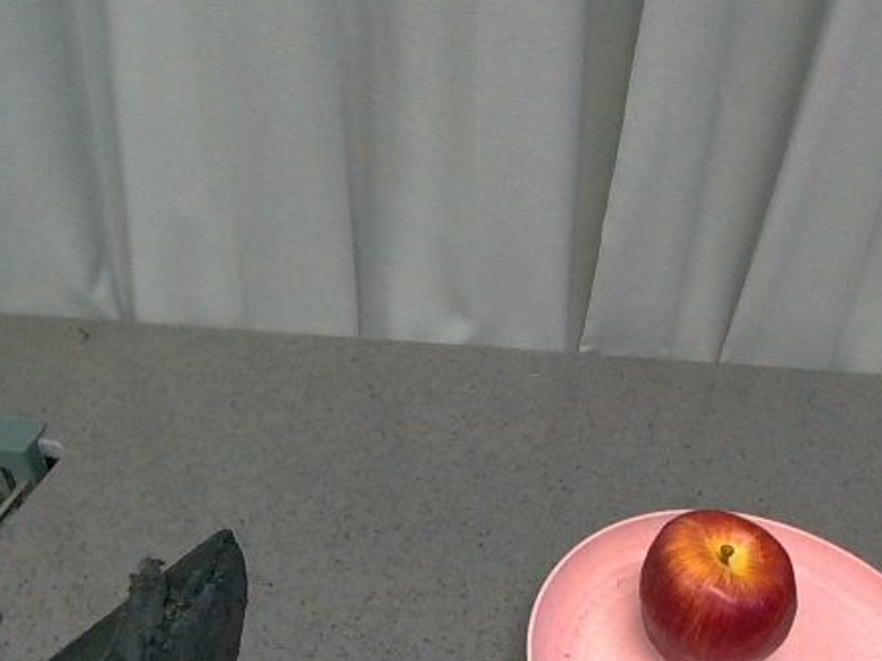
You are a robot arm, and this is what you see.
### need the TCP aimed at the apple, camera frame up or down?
down

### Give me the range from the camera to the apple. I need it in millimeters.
around 383 mm

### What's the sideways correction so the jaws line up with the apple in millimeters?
right 99 mm

